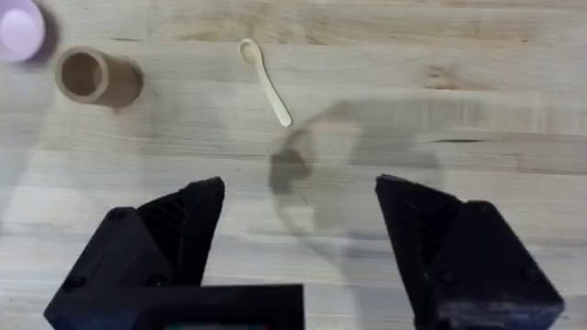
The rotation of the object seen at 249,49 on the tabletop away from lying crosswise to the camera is 60 deg.
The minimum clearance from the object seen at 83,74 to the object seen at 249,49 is 11.9 cm.
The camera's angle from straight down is 7 deg.
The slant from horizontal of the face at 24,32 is 5 deg.
